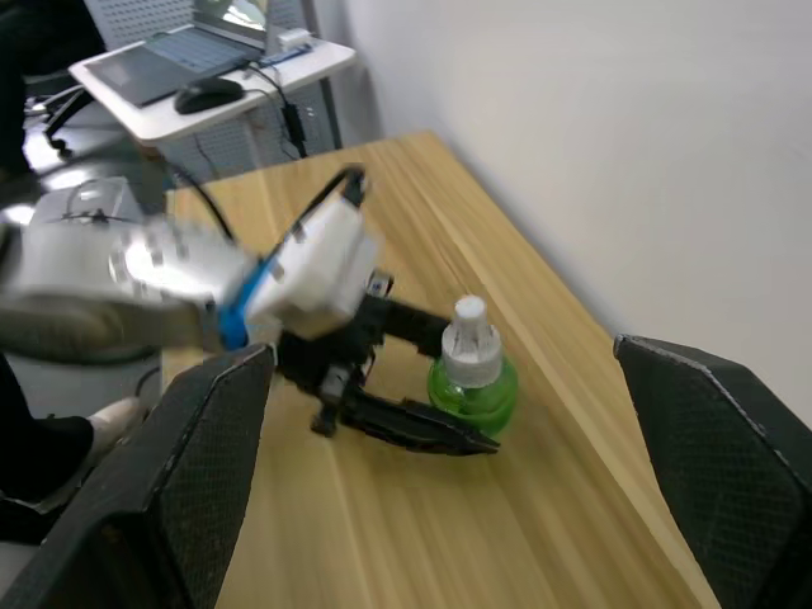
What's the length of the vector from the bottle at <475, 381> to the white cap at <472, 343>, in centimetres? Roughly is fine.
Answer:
2
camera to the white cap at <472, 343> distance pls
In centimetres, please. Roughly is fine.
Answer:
25
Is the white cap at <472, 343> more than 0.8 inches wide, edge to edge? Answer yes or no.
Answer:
yes
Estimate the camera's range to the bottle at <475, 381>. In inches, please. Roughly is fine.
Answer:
10
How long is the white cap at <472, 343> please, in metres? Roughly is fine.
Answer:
0.05
